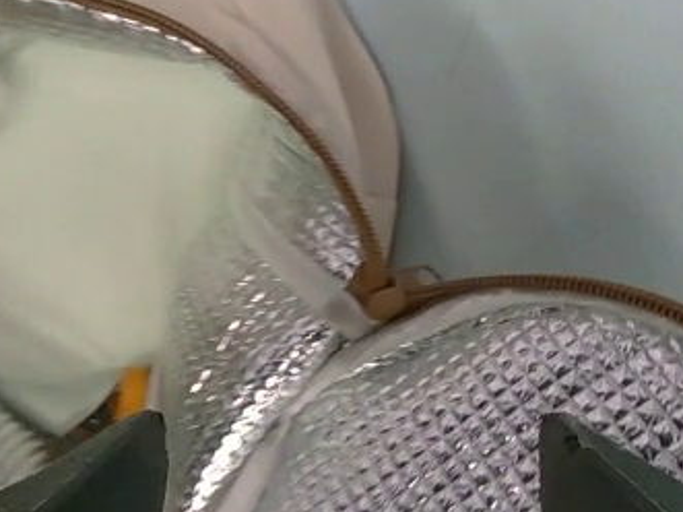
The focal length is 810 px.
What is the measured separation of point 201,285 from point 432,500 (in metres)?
0.094

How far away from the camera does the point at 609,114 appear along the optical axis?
0.881ft

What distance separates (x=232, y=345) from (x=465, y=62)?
0.138 m

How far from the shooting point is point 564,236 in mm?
275

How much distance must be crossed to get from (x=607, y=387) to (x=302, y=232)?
8.8 cm

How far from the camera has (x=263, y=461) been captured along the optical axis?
0.693ft

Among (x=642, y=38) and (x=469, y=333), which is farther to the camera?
(x=642, y=38)

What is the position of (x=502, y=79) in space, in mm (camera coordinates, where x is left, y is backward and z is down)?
(-56, -286, -61)

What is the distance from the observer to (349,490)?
0.194m

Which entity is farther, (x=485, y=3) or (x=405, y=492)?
(x=485, y=3)

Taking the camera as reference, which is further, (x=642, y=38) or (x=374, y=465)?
(x=642, y=38)

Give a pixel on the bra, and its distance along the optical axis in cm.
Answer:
(89, 201), 25.5 cm

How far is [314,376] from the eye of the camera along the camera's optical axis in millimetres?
210

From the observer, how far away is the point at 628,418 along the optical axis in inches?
6.71

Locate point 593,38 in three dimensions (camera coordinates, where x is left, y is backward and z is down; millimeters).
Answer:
(-83, -272, -71)

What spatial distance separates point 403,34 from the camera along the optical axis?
1.003ft

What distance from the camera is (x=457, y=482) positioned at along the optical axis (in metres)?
0.183

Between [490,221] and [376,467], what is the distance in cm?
12.2
